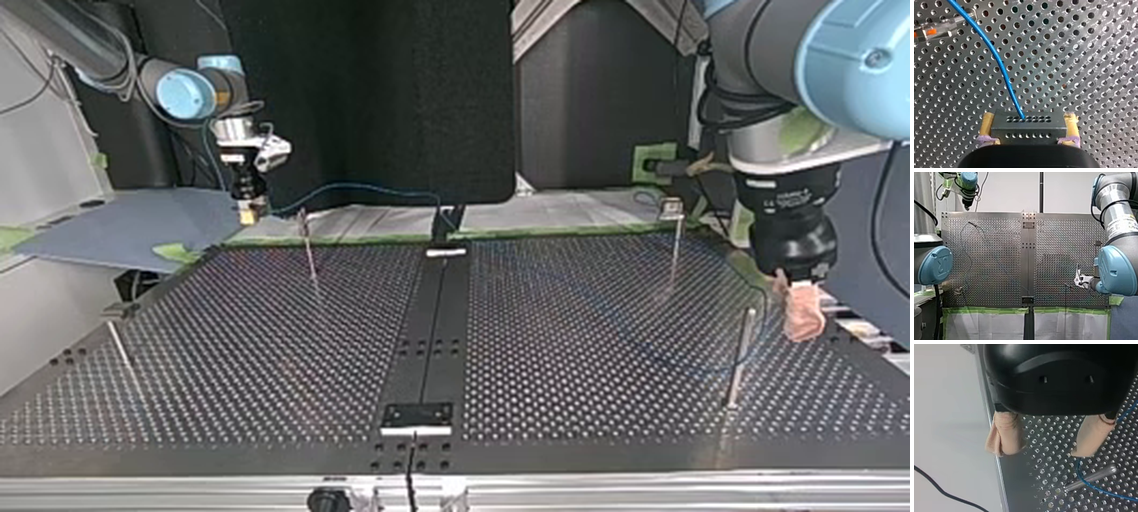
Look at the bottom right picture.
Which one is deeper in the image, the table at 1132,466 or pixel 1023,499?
the table at 1132,466
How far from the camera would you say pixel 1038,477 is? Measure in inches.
15.0 in
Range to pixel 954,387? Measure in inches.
17.6 in
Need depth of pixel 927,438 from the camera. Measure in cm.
39.2 cm
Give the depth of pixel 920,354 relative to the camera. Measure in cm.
47.1 cm
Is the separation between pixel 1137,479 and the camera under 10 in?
nope
